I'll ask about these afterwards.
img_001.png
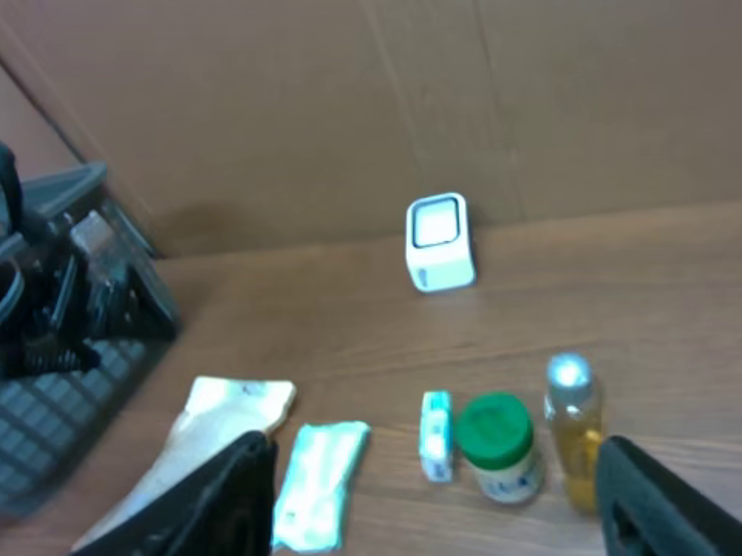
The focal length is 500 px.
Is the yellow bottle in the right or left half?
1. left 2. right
2. right
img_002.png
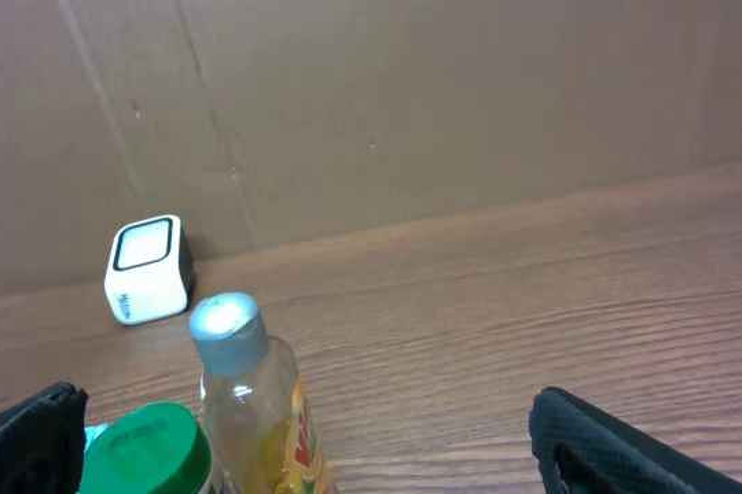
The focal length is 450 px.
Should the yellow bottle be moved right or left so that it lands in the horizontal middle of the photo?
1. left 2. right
2. right
